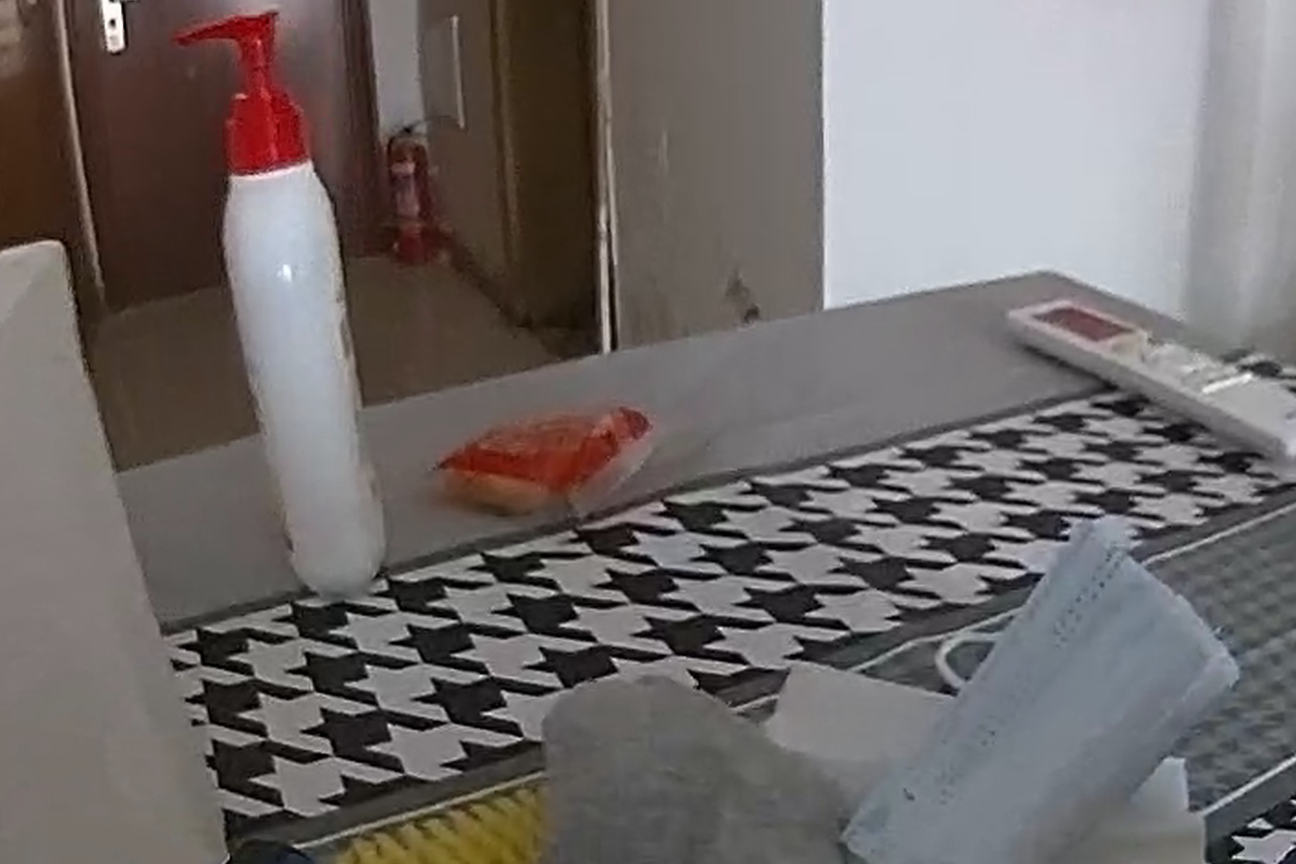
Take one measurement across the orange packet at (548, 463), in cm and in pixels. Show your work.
True size ≈ 8.2 cm
Opposite edges: (439, 486), (643, 445)
Size in the image = √((643 − 439)² + (486 − 445)²) = 208 px
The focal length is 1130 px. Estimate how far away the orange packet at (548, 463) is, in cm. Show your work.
Depth = focal length × true size ÷ size in the image = 1130 × 8.2 ÷ 208 = 44.5 cm
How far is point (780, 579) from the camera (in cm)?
38.5
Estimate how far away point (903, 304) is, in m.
0.652
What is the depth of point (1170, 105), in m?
1.669
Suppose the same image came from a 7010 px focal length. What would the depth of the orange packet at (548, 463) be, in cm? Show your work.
Depth = focal length × true size ÷ size in the image = 7010 × 8.2 ÷ 208 = 276.4 cm
